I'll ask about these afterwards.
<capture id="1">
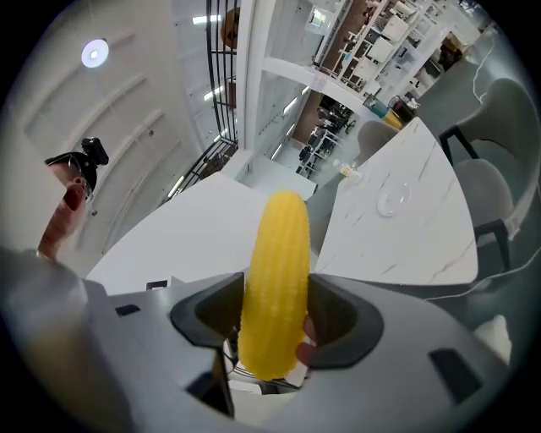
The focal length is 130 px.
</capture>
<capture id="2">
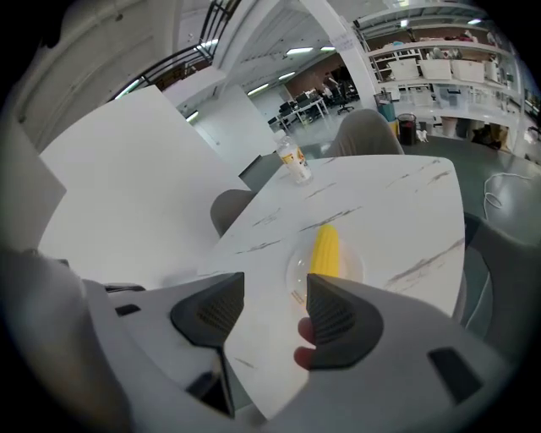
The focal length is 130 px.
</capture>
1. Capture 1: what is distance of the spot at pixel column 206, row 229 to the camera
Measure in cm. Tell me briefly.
The depth is 121.3 cm.
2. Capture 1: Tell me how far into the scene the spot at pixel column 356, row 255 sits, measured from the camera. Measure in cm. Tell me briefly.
It's roughly 45.4 cm from the lens.
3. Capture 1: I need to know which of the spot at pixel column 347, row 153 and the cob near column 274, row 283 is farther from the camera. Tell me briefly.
The spot at pixel column 347, row 153, by depth.
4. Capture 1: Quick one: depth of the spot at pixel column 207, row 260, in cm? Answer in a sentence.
The camera is 107.4 cm from the spot at pixel column 207, row 260.
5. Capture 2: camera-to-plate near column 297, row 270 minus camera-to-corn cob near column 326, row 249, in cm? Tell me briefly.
The plate near column 297, row 270 is 5.1 cm farther back.
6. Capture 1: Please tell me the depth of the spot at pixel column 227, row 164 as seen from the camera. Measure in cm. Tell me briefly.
About 329.9 cm.
